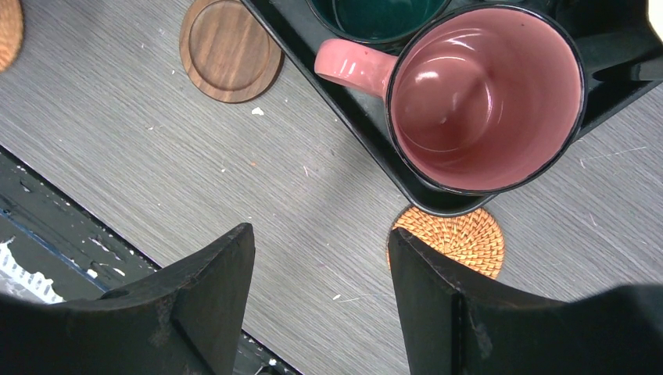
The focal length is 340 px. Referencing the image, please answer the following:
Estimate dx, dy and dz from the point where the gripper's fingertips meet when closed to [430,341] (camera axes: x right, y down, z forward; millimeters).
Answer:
(31, 22, -58)

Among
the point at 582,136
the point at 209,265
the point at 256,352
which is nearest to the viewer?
the point at 209,265

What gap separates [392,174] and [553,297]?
0.183m

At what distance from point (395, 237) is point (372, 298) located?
0.197 meters

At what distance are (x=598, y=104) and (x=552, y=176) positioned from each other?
6.0 centimetres

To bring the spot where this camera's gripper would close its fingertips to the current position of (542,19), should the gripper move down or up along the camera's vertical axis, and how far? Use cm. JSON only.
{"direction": "up", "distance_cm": 9.1}

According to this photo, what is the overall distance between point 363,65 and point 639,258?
28.4 cm

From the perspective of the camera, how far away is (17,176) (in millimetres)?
345

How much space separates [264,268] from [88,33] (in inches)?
10.41

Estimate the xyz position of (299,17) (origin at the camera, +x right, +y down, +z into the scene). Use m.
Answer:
(-0.022, -0.138, 0.266)

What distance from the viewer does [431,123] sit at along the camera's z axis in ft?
0.866

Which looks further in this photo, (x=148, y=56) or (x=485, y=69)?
(x=148, y=56)

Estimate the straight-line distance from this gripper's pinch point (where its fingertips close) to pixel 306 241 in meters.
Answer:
0.168

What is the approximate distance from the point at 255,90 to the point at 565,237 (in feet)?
0.933

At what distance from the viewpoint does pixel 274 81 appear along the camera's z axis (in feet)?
0.928

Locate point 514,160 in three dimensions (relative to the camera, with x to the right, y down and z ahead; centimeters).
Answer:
(10.2, -1.7, 18.2)

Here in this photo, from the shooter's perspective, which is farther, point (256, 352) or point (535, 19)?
point (256, 352)

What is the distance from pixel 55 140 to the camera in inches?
12.94

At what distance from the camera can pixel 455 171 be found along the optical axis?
19.9cm

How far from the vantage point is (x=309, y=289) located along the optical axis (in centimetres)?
32.5

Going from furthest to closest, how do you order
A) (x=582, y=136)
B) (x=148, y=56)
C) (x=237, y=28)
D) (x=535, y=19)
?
1. (x=148, y=56)
2. (x=237, y=28)
3. (x=582, y=136)
4. (x=535, y=19)

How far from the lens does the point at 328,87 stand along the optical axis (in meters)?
0.259

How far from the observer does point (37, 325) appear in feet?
0.139

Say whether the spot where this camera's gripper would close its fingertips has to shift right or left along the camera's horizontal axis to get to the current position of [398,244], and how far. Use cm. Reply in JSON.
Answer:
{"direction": "right", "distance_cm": 3.0}

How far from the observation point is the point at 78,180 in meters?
0.336

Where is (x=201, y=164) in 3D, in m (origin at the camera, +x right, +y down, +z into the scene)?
(-0.116, -0.025, 0.311)
